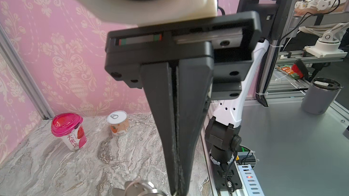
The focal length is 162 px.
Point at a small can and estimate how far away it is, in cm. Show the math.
Position in the image: (118, 122)
Edges: (114, 111), (123, 134)
Apparent size = √((123 − 114)² + (134 − 111)²) = 25 px
True size ≈ 9.2 cm
Depth = focal length × true size ÷ apparent size = 162 × 9.2 ÷ 25 = 59.6 cm
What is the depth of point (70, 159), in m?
0.556
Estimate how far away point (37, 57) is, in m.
0.651
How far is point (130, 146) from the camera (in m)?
0.583
